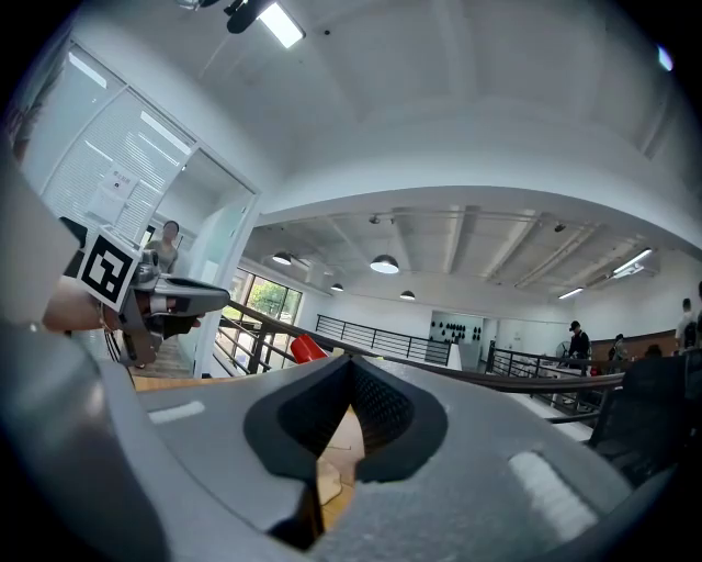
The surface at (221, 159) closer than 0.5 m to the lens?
no
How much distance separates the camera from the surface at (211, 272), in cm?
The camera is 155.3 cm from the surface at (211, 272).
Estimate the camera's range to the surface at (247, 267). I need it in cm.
Somewhere near 451.8 cm.
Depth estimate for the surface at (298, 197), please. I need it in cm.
I'd say 169.7 cm.
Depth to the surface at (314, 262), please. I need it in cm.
The surface at (314, 262) sits about 492.5 cm away.
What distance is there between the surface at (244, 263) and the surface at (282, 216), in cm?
It comes to 341.4 cm.
